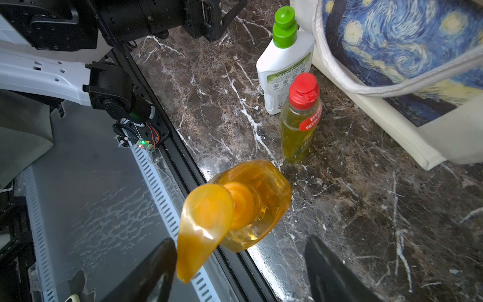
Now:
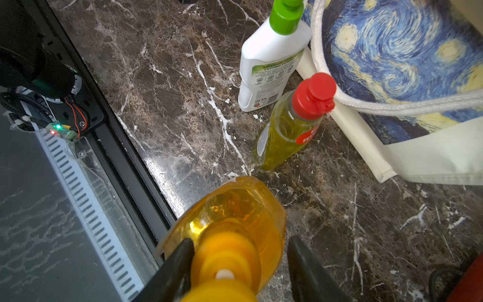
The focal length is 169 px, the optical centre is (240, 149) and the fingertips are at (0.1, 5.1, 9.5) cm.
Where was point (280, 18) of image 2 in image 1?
[279, 37]
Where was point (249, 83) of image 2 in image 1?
[268, 90]
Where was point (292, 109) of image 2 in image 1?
[290, 104]
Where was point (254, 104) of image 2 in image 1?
[278, 106]
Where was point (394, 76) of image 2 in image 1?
[405, 57]
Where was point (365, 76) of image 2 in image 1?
[378, 63]
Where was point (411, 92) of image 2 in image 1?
[426, 69]
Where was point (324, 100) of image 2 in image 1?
[307, 92]
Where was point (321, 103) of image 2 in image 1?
[305, 95]
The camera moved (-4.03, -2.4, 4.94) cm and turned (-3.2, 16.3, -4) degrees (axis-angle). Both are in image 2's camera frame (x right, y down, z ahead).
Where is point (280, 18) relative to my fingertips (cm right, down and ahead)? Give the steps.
In image 1: (279, 37)
Lens distortion: small
Without the rotation = (279, 37) rotated by (3.2, -16.3, 4) degrees = (239, 28)
Parallax in x = 239 - 280 = -41 px
Pixels from centre = 239 - 240 = -1 px
Depth = (focal length * move right - pixels from centre * move ahead) / parallax = (169 * (-4.03) - (-1) * 4.94) / (-41) = (-681.07 - (-4.94)) / (-41) = -676.13 / (-41) = 16.5 cm
Right of the camera ≈ 3.9 cm
Down from the camera ≈ -12.0 cm
From the fingertips = (right, down, depth) - fingertips = (3.9, -12.0, 16.5) - (0.1, 5.1, 9.5) = (3.8, -17.1, 7.0) cm
Between the fingers? no
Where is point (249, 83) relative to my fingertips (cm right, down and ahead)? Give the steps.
In image 1: (268, 90)
Lens distortion: small
Without the rotation = (268, 90) rotated by (3.2, -16.3, 4) degrees = (224, 80)
Parallax in x = 224 - 249 = -25 px
Pixels from centre = 224 - 240 = -16 px
Depth = (focal length * move right - pixels from centre * move ahead) / parallax = (169 * (-4.03) - (-16) * 4.94) / (-25) = (-681.07 - (-79.04)) / (-25) = -602.03 / (-25) = 24.1 cm
Right of the camera ≈ 1.3 cm
Down from the camera ≈ -8.8 cm
From the fingertips = (right, down, depth) - fingertips = (1.3, -8.8, 24.1) - (0.1, 5.1, 9.5) = (1.2, -13.9, 14.6) cm
Between the fingers? no
